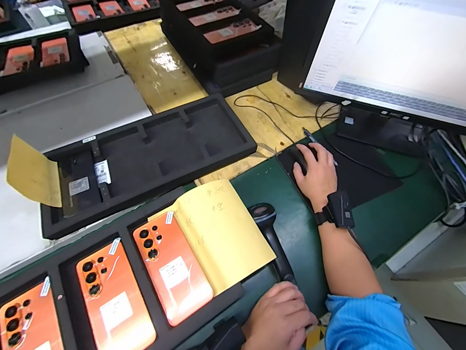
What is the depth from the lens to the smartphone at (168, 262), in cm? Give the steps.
Opposite edges: (147, 222), (194, 313)
True size across the line of sight ≈ 17.4 cm
Size in the image = √((194 - 147)² + (313 - 222)²) = 102 px
Focal length ≈ 210 px
Distance from the camera = focal length · true size / size in the image = 210 · 17.4 / 102 = 35.8 cm
